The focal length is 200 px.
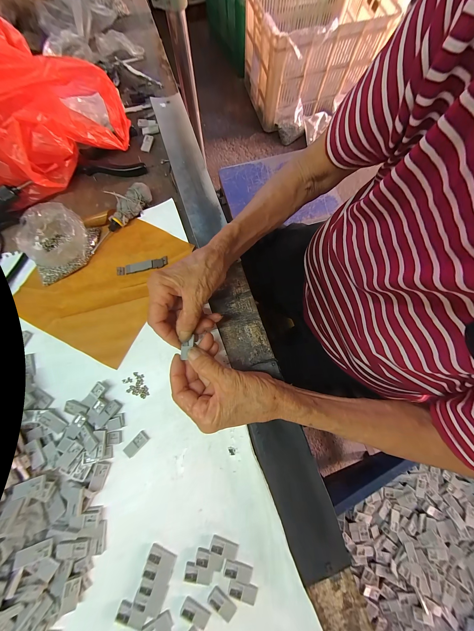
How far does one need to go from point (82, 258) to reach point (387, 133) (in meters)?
0.379

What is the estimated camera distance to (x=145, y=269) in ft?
0.936

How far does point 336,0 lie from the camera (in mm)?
1109

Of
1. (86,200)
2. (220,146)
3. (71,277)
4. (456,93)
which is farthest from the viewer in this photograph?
(220,146)

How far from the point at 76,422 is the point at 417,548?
0.557 m

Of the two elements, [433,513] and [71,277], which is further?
[433,513]

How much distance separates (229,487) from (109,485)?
0.135 meters

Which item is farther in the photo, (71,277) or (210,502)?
(71,277)

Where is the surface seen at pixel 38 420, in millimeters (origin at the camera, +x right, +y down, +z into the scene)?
(-228, 121, 235)

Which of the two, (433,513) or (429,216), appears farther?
(433,513)

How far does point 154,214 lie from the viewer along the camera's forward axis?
304 millimetres

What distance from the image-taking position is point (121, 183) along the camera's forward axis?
1.073ft

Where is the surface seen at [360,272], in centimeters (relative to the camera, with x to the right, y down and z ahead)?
(14.4, -5.0, 23.8)

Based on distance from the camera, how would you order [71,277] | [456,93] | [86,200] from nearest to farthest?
[456,93]
[71,277]
[86,200]

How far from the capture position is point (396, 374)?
231 millimetres

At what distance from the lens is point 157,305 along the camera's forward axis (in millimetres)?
201

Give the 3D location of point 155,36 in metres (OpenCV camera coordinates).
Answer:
(-0.163, -0.556, 0.407)

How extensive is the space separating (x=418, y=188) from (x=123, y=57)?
22.31 inches

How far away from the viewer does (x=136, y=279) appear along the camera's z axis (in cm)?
28.3

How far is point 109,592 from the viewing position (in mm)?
209

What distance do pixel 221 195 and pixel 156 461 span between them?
120.5 cm

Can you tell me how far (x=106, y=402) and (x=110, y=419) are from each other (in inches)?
0.81

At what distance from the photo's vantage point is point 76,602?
0.663 feet
